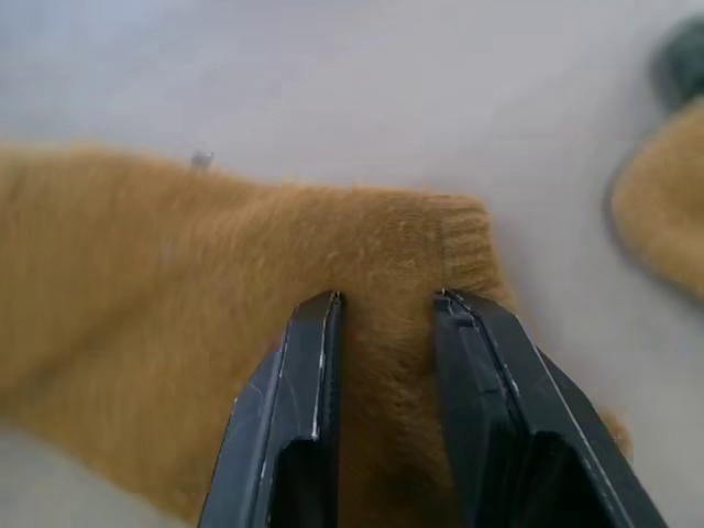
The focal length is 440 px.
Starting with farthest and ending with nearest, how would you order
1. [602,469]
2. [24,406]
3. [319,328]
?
1. [24,406]
2. [319,328]
3. [602,469]

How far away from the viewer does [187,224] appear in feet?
0.35

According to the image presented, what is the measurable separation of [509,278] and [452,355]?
0.04 m

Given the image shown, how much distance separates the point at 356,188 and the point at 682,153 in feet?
0.29

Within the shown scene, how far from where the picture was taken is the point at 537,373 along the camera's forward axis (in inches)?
2.58

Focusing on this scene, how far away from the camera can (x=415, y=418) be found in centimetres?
9.1

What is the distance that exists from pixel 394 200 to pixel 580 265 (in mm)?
50

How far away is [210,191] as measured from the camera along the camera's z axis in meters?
0.11

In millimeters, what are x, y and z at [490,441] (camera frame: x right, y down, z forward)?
(20, 25, 61)

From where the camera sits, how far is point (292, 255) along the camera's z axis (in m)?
0.10

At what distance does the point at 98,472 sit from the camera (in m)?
0.10

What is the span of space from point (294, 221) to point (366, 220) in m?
0.02

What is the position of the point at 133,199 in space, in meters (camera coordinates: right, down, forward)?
(-0.053, -0.016, 0.108)

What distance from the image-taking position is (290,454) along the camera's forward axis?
0.06 m

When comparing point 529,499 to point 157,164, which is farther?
point 157,164

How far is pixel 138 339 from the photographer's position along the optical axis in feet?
0.33

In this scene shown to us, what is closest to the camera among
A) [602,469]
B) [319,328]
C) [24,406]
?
[602,469]

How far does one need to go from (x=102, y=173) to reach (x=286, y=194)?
0.05 meters

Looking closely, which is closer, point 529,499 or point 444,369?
point 529,499

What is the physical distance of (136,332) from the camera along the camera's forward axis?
0.330 ft

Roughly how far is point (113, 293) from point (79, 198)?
2.7 cm

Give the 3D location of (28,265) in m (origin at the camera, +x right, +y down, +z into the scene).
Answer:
(-0.078, 0.001, 0.105)

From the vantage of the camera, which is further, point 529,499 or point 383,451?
point 383,451
